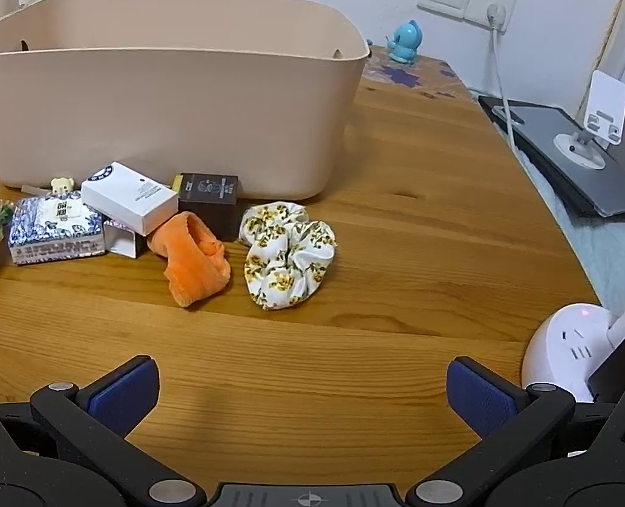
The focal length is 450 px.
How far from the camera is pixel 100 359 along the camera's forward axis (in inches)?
8.33

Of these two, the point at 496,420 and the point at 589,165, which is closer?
the point at 496,420

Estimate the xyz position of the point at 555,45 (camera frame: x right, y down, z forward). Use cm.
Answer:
(46.1, -39.7, 70.2)

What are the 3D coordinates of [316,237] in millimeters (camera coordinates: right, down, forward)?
(2, -9, 263)

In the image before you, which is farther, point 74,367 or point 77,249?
point 77,249

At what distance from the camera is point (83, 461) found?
0.210 feet

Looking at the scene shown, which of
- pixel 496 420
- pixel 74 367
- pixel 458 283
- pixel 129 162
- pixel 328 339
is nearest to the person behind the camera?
pixel 496 420

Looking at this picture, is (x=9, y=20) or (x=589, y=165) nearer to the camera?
(x=9, y=20)

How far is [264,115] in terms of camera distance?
0.267 meters

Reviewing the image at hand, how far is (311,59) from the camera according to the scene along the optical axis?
9.63 inches

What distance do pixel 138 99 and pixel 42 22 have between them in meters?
0.222

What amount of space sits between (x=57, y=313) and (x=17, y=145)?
0.129 metres

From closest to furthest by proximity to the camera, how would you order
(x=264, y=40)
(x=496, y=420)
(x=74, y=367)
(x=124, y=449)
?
(x=124, y=449)
(x=496, y=420)
(x=74, y=367)
(x=264, y=40)

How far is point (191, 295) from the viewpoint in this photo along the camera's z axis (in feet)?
0.777

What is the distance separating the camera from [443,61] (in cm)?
72.7

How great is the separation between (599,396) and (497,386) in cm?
14.0

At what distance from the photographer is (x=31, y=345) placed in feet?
0.678

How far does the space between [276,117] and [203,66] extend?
0.056 metres

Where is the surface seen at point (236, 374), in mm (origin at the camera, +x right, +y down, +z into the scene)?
(-39, 62, 221)

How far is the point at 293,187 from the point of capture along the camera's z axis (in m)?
0.313

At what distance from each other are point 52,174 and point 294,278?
191mm

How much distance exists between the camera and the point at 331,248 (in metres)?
0.259

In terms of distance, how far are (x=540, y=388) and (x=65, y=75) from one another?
27.9cm
